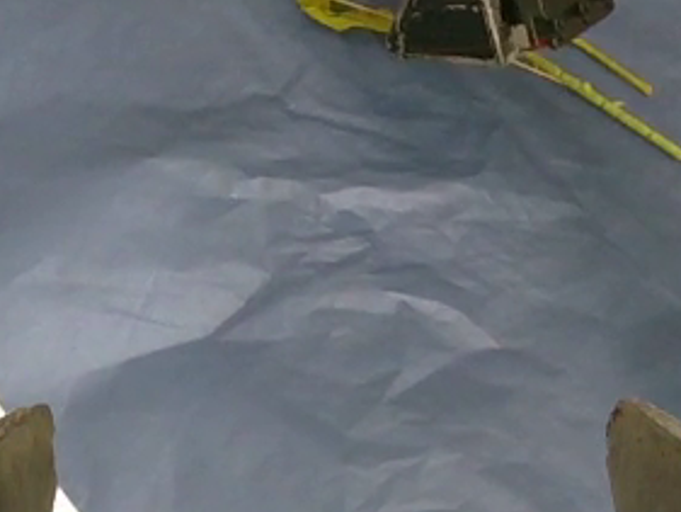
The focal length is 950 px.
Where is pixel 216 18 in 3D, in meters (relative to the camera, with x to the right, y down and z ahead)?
(-0.058, -0.111, 0.452)

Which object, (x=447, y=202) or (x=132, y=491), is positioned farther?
(x=447, y=202)

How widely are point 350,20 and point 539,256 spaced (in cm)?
14.4

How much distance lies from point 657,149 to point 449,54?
128 mm

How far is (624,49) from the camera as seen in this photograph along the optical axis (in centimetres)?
49.6

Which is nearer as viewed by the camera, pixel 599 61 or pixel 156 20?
pixel 156 20

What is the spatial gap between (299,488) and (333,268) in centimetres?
9.7

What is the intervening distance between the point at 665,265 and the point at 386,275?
0.457 feet

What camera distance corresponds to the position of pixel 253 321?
1.290 ft

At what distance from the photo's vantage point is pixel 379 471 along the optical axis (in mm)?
379

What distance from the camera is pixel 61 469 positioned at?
35.6 centimetres

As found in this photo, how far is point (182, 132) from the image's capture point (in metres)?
0.42

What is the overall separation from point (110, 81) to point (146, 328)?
0.12 meters

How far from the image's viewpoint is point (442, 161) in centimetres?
44.5

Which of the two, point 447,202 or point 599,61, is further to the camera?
point 599,61

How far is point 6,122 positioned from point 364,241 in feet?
0.53

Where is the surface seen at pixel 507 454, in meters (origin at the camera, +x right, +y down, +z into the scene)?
(0.071, 0.084, 0.396)

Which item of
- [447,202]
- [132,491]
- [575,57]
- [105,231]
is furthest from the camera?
[575,57]

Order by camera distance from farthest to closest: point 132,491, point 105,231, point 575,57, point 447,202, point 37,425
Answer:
point 575,57 > point 447,202 > point 105,231 > point 132,491 > point 37,425

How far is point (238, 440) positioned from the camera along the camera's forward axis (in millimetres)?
373

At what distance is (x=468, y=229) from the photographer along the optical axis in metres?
0.43

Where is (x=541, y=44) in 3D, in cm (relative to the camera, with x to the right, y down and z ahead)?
(7.9, -8.2, 37.5)

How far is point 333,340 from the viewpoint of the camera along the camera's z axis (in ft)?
1.30
